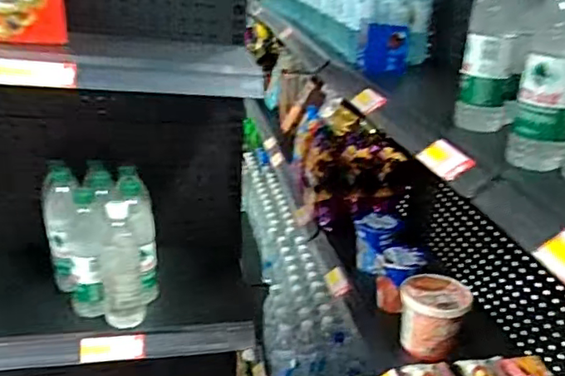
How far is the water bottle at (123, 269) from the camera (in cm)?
92.9
